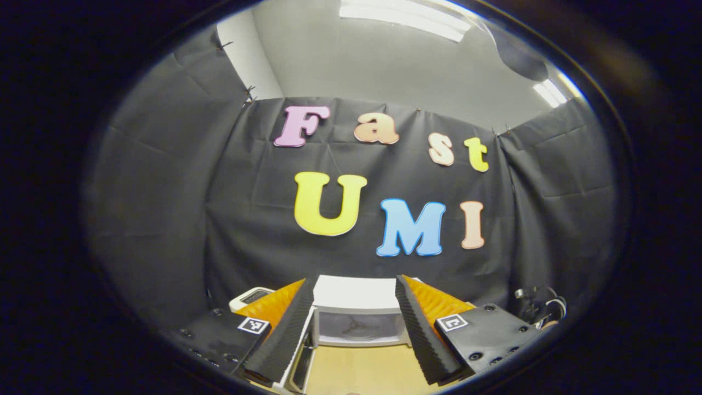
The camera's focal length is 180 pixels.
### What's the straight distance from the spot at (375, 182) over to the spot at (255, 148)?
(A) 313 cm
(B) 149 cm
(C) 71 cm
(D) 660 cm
(C) 71 cm

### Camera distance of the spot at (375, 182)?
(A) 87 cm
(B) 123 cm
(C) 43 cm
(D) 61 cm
(A) 87 cm

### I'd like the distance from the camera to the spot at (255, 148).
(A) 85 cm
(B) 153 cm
(A) 85 cm

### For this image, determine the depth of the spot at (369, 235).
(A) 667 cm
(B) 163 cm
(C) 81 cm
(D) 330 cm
(C) 81 cm

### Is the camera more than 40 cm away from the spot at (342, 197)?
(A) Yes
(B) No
(A) Yes

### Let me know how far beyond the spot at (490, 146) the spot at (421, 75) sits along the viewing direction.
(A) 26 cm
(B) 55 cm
(B) 55 cm

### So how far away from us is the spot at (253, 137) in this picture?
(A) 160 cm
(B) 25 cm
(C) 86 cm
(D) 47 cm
(C) 86 cm

